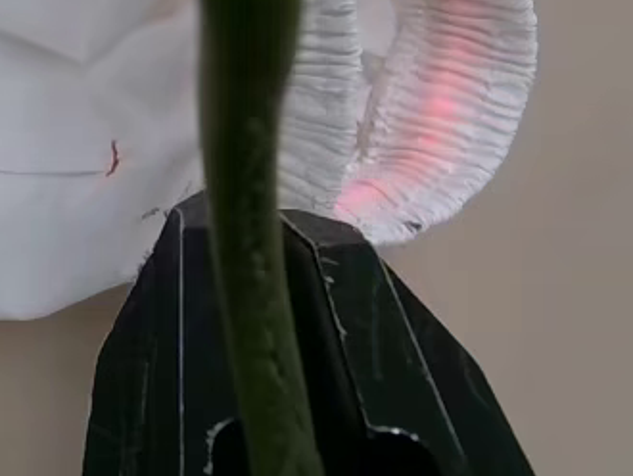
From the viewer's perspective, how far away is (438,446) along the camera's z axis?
0.062 m

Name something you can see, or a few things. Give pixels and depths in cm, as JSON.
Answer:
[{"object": "waistband", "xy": [444, 45], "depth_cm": 14.2}]

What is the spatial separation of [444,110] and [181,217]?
0.075 m

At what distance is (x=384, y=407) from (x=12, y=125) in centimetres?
12.1

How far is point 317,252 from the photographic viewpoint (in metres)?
0.075

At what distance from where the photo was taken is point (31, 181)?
153 millimetres

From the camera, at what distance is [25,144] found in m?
0.154

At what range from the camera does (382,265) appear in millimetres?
75

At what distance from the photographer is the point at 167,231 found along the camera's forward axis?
0.081 meters

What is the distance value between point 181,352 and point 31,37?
0.390ft

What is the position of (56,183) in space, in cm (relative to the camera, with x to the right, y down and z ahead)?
(-5.4, -1.1, 15.3)

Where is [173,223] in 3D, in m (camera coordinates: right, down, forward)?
(-0.016, -0.002, 0.082)

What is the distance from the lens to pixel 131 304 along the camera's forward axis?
0.235 ft

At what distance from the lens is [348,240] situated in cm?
7.8
